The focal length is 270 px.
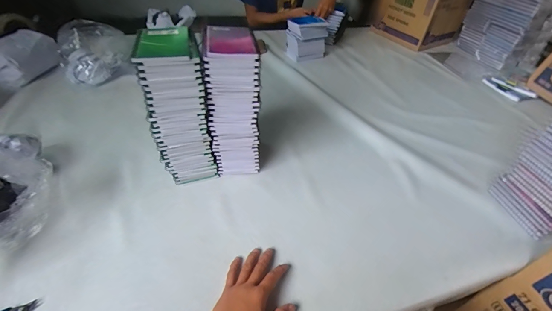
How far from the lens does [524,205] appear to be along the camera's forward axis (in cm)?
55.7

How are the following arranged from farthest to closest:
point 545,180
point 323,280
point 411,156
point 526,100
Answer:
1. point 526,100
2. point 411,156
3. point 545,180
4. point 323,280

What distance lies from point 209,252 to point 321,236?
0.21m

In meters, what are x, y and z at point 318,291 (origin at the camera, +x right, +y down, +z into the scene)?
(0.071, 0.228, 0.452)

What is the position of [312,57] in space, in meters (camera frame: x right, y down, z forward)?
(0.151, -0.403, 1.107)

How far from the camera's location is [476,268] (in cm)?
48.3

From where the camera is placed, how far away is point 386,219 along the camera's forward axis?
56.0cm

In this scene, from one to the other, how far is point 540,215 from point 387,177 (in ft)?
0.94

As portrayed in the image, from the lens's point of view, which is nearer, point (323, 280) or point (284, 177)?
point (323, 280)

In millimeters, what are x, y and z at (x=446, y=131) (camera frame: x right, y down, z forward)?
(544, -75, 860)

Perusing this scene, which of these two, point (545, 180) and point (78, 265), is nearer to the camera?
point (78, 265)

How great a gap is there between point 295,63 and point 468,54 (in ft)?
2.69

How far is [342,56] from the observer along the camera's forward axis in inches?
45.10

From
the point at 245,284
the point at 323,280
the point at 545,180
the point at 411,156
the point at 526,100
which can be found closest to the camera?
the point at 245,284

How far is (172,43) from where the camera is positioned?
0.46 meters

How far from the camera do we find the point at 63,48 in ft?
2.63

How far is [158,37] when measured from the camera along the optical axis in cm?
46.3

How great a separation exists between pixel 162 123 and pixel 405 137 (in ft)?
2.18

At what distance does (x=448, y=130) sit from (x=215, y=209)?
771 millimetres

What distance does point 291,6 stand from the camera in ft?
4.50

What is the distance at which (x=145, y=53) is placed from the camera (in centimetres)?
41.5

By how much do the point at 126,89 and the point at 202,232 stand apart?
600 mm

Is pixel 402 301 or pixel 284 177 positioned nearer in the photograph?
pixel 402 301
